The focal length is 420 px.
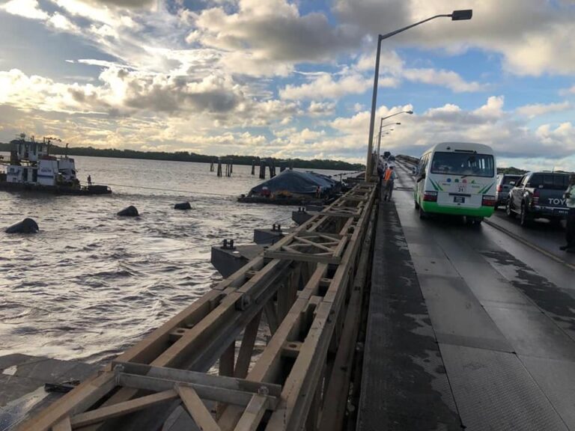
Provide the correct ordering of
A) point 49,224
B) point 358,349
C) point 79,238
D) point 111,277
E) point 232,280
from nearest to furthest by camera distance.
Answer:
1. point 232,280
2. point 358,349
3. point 111,277
4. point 79,238
5. point 49,224

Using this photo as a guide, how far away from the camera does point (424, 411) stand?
12.6 feet

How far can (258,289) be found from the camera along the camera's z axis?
446cm

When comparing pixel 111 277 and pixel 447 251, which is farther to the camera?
pixel 111 277

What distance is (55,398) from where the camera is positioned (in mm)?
5758

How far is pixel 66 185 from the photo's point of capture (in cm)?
4772

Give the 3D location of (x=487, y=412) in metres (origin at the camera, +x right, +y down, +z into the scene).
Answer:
(1.85, 1.83, 3.88)

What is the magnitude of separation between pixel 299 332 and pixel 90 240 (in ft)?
71.5

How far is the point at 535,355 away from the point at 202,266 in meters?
13.5

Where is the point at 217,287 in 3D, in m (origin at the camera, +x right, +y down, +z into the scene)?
(-0.68, 0.70, 4.07)

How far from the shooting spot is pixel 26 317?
10.9 m

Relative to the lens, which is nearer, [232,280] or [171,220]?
[232,280]

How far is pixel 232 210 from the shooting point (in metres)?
39.3

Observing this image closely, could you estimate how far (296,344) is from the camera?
2.97m

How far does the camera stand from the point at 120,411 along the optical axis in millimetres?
2125

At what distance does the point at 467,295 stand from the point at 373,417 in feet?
14.7

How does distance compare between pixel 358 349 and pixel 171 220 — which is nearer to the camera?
pixel 358 349

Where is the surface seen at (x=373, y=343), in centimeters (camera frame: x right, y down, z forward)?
(108, 160, 521)

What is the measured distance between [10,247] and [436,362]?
69.0 feet

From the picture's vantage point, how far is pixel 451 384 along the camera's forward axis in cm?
434

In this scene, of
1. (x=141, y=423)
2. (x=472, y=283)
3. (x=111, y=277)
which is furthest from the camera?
(x=111, y=277)

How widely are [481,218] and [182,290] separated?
37.1 ft

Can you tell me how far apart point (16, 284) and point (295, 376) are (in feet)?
47.6
